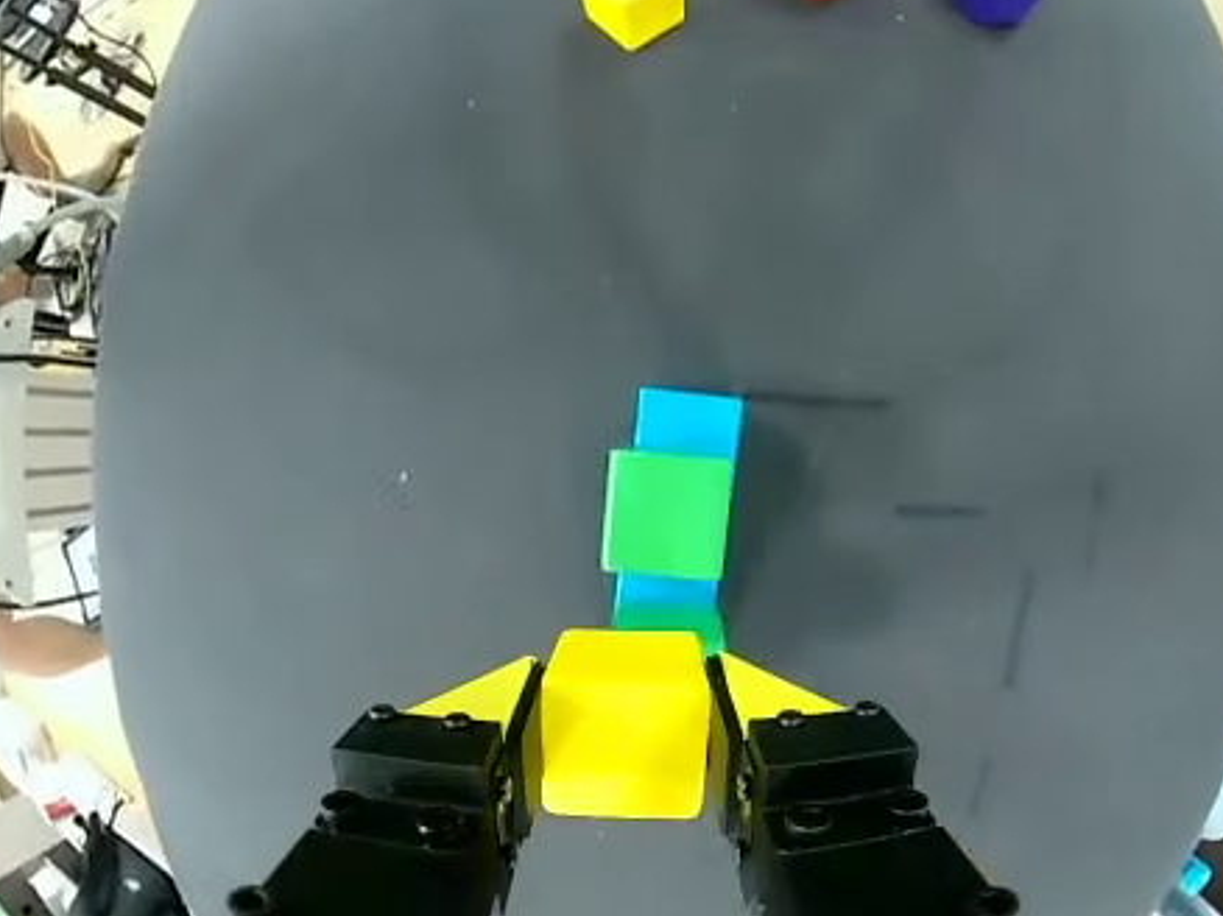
Operator: Tell me if the green cube at <668, 504> is wider than 12 mm. Return a boolean.
Robot: true
